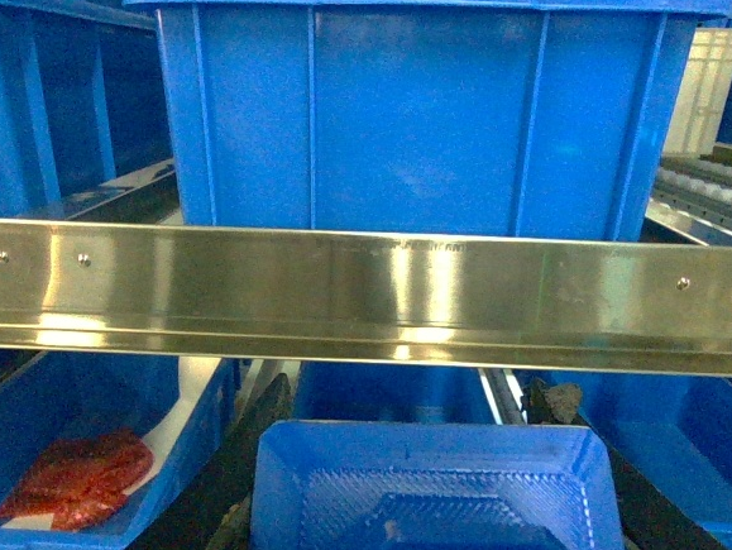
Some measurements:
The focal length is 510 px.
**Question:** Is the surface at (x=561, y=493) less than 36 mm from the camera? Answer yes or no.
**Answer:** no

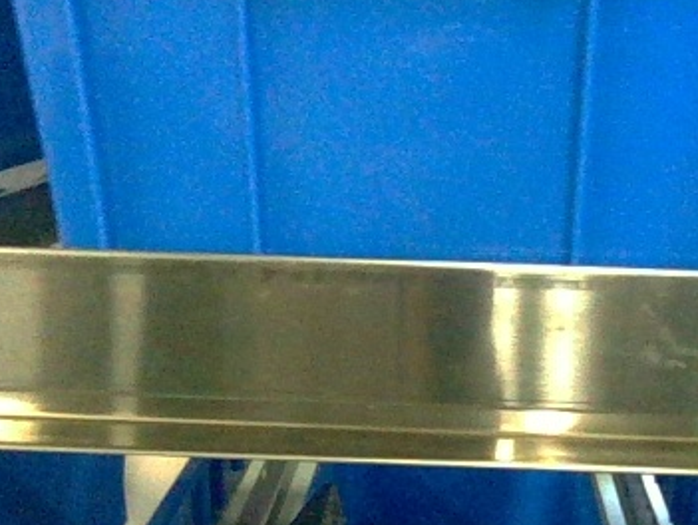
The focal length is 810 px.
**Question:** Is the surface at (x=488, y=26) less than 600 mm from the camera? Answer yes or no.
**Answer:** yes

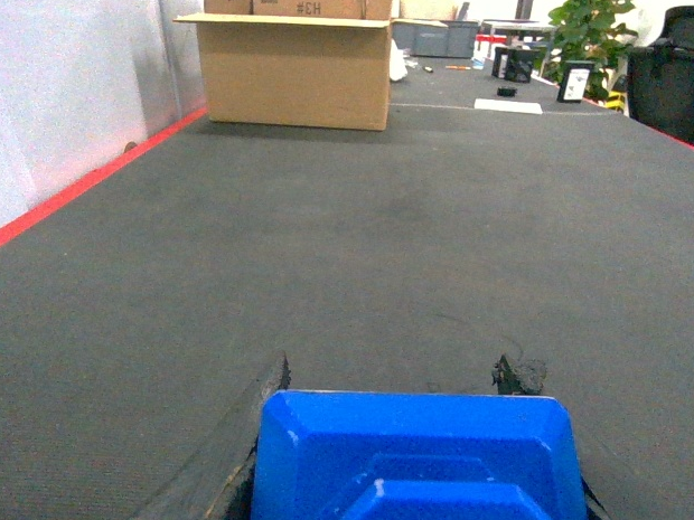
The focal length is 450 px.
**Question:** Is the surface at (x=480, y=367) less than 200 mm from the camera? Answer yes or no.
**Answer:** no

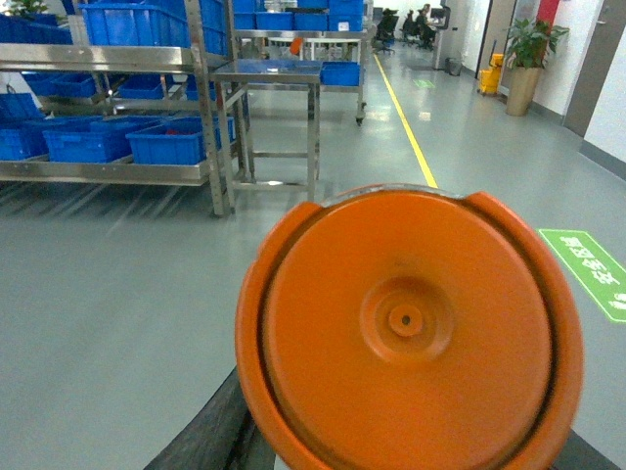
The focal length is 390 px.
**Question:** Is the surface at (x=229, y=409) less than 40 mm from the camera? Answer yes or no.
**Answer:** no

